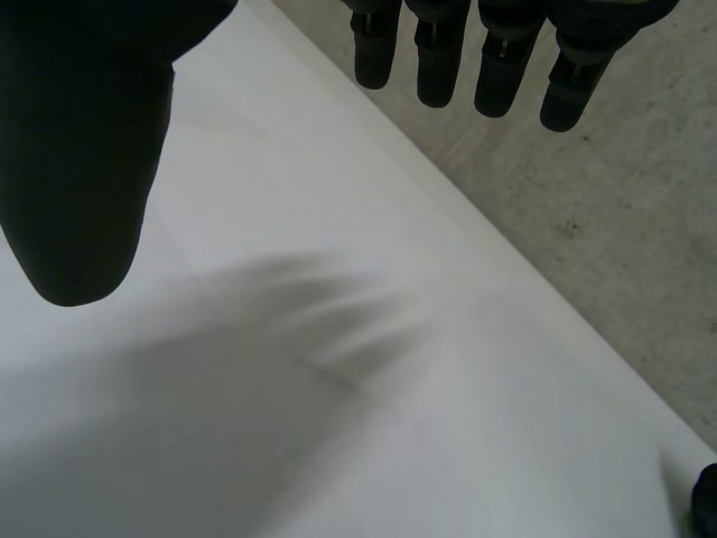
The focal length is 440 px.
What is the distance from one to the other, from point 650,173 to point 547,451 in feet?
1.431

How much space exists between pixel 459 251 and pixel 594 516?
10.19 inches

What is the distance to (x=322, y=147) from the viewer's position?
0.425 metres

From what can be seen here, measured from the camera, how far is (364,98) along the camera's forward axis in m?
0.744

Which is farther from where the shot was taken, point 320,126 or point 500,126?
point 500,126

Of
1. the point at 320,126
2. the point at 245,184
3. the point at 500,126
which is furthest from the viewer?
the point at 500,126

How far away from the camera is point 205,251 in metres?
0.219

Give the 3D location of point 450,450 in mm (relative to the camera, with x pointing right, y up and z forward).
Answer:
(49, -95, 226)

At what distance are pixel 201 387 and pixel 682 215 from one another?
602mm

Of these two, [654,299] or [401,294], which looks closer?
[401,294]

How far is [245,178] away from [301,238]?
0.057 metres

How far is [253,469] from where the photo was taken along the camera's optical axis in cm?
15.5

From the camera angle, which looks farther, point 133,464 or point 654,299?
point 654,299

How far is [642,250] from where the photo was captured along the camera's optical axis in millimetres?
564

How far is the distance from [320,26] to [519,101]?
0.405 metres

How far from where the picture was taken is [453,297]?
362mm

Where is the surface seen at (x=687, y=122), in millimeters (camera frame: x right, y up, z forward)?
(401, 172, 527)

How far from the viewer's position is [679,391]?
55.4 cm

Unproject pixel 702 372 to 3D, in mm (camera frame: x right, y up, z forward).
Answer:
(430, -132, 540)

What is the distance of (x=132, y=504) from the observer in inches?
4.95

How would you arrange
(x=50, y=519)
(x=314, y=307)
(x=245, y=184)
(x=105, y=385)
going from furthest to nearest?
(x=245, y=184), (x=314, y=307), (x=105, y=385), (x=50, y=519)

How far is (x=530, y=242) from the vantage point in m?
0.641

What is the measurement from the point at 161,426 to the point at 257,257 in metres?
0.111
